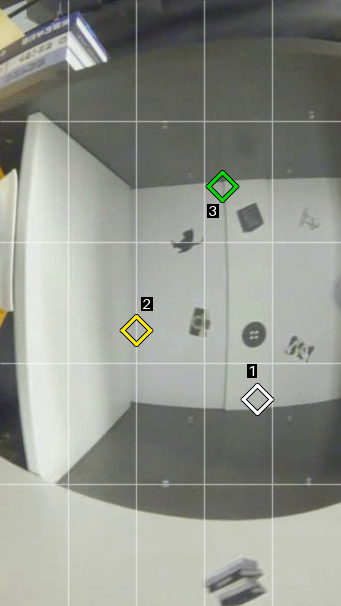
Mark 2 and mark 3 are 27.1 cm apart.
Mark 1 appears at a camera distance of 48.4 cm.
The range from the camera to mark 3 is 46.7 cm.
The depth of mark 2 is 50.7 cm.
